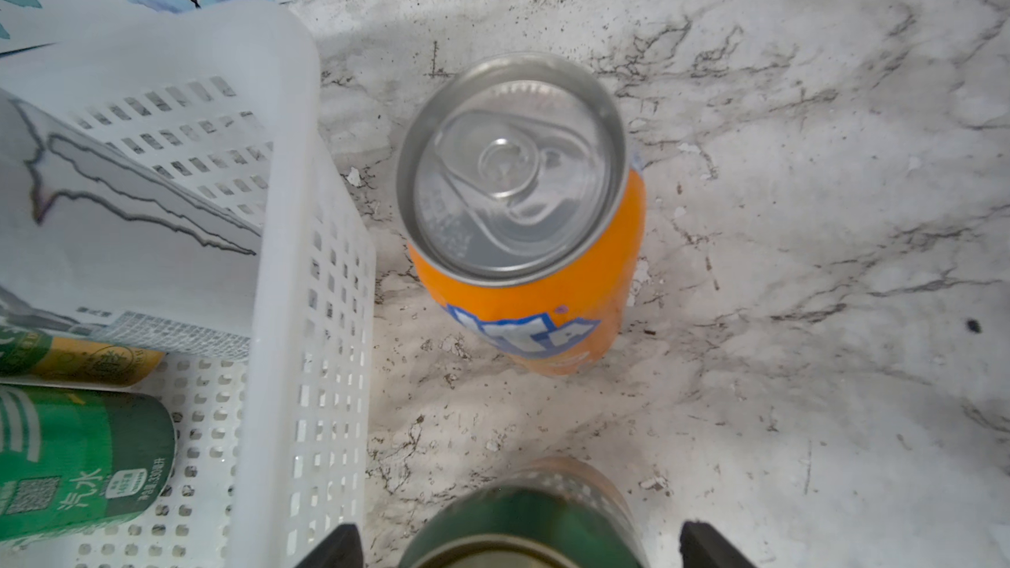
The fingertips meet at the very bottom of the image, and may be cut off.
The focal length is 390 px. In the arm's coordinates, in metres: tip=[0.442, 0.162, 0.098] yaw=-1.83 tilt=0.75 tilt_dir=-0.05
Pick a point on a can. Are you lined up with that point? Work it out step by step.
Can: at (522, 201)
Spot straight below the gripper: (514, 550)
Error right in the picture ~ 0.007 m
Error up in the picture ~ 0.071 m
Picture right, in the arm's axes = (cos(yaw), sin(yaw)) = (cos(-1.83), sin(-1.83)) = (-0.256, -0.967)
Picture up, in the arm's axes = (-sin(yaw), cos(yaw)) = (0.967, -0.256)
Move = error right * picture right + error up * picture up = 0.007 * (-0.256, -0.967) + 0.071 * (0.967, -0.256) = (0.067, -0.025) m
Goal = tip + move = (0.442, 0.162) + (0.067, -0.025) = (0.509, 0.137) m
Length of the move = sqrt(0.067**2 + (-0.025)**2) = 0.072 m
Lined up (within 0.02 m)? 0.072 >= 0.02, so no
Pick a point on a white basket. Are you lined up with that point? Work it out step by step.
White basket: at (197, 90)
Spot straight below the gripper: (514, 550)
Error right in the picture ~ -0.127 m
Error up in the picture ~ 0.146 m
Picture right, in the arm's axes = (cos(yaw), sin(yaw)) = (cos(-1.83), sin(-1.83)) = (-0.256, -0.967)
Picture up, in the arm's axes = (-sin(yaw), cos(yaw)) = (0.967, -0.256)
Move = error right * picture right + error up * picture up = -0.127 * (-0.256, -0.967) + 0.146 * (0.967, -0.256) = (0.174, 0.085) m
Goal = tip + move = (0.442, 0.162) + (0.174, 0.085) = (0.616, 0.247) m
Length of the move = sqrt(0.174**2 + 0.085**2) = 0.194 m
Lined up (within 0.02 m)? 0.194 >= 0.02, so no
